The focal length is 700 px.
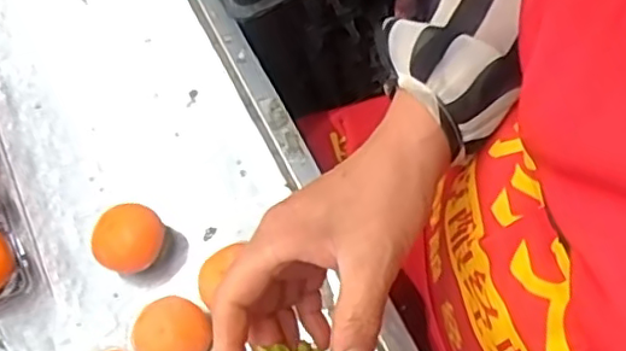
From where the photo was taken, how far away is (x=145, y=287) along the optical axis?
0.513 metres

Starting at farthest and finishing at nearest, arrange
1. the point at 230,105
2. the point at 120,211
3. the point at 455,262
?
the point at 230,105
the point at 120,211
the point at 455,262

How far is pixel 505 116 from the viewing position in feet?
1.107

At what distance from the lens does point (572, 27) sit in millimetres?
225

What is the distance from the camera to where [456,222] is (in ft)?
1.194

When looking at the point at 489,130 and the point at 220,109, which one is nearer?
the point at 489,130

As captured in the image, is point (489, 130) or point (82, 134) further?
point (82, 134)

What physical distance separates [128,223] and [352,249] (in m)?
0.225

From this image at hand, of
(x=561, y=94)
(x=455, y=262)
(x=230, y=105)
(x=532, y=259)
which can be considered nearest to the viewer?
(x=561, y=94)

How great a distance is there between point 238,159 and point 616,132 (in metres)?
0.364

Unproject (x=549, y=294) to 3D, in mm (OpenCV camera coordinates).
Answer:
(105, 53, 300)

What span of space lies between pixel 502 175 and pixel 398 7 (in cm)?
35.9

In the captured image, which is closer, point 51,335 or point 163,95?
point 51,335

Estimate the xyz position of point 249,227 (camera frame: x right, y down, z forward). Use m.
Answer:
(-0.046, 0.038, 0.510)

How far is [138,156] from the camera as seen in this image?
21.66 inches

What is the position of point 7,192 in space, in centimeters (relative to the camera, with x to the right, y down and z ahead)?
(-23.0, 1.3, 55.2)

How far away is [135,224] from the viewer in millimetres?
487

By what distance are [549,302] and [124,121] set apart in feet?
1.238

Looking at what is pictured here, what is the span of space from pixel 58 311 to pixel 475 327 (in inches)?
12.24

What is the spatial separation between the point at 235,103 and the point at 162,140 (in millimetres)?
64

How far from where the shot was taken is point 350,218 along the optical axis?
0.316 m

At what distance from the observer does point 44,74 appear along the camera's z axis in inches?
23.44

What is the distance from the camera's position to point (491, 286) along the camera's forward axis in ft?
1.084
